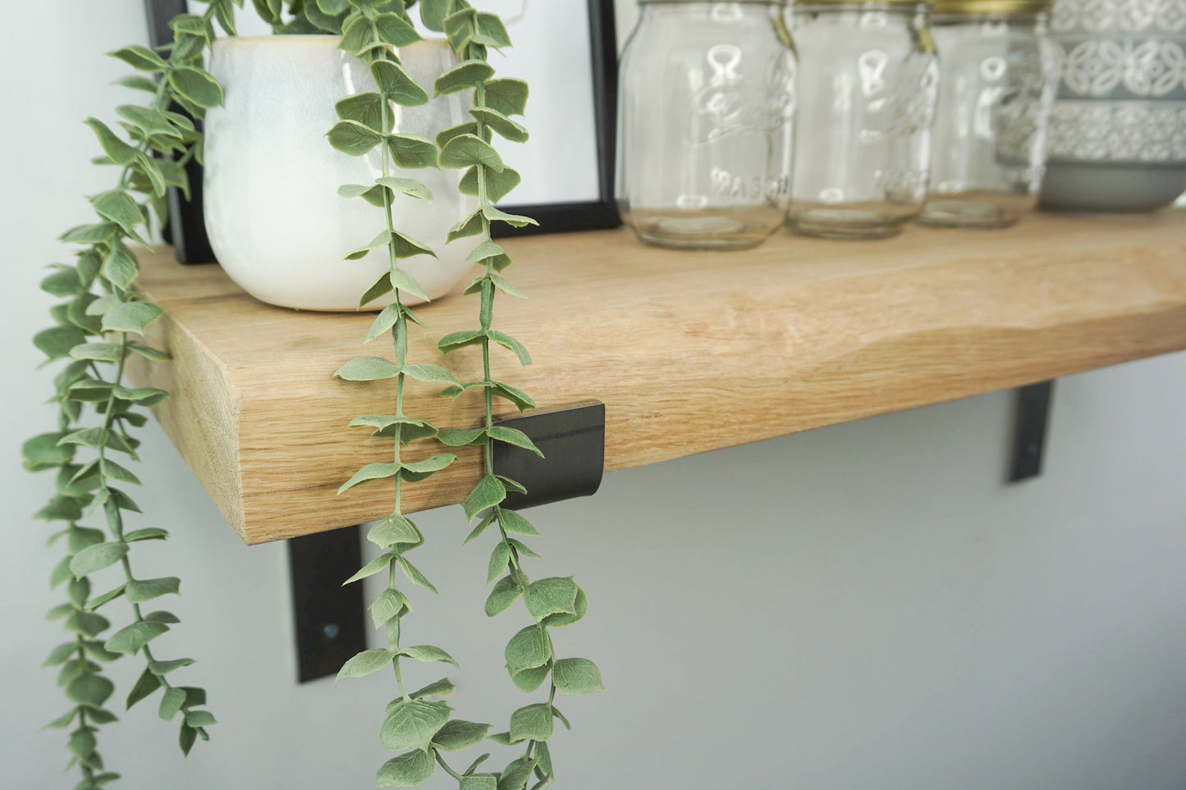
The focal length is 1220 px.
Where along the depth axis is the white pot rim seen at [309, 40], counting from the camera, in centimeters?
51.2cm
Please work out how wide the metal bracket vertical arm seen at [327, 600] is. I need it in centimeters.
4.4cm
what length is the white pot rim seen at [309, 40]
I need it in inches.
3.9in
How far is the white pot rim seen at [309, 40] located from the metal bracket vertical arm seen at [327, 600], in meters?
0.399m
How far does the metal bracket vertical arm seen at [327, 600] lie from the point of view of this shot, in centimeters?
78.9cm
